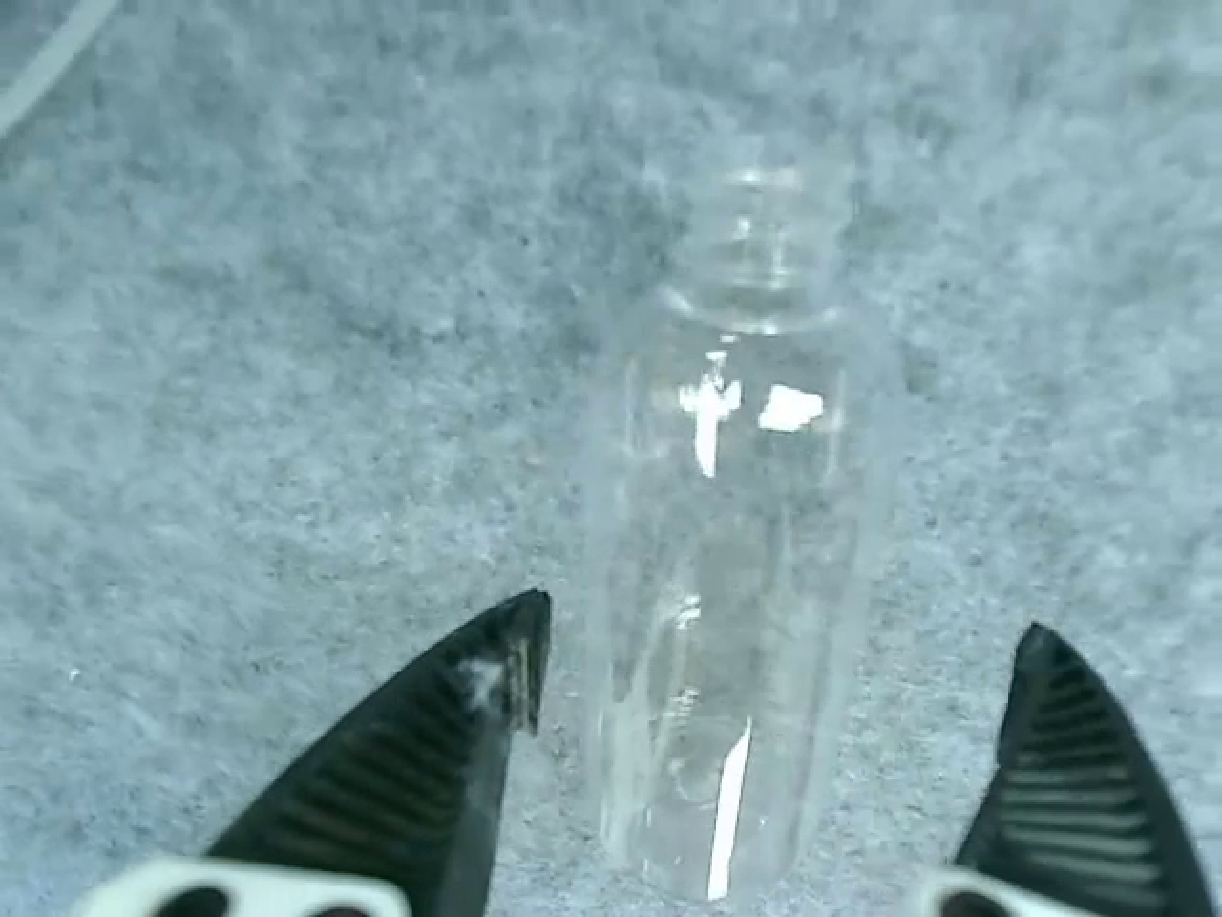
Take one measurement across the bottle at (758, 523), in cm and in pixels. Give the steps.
Physical span ~ 5.0 cm
Endpoints: (587, 498), (879, 541)
Apparent span = sqrt((879 - 587)**2 + (541 - 498)**2) = 295 px
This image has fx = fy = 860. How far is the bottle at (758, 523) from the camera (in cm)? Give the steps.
Distance = focal length * physical span / apparent span = 860 * 5.0 / 295 = 14.6 cm
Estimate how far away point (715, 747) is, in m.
0.169
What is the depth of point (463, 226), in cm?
12.4
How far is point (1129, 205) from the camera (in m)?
0.113
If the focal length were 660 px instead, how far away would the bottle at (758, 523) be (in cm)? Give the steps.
Distance = focal length * physical span / apparent span = 660 * 5.0 / 295 = 11.2 cm
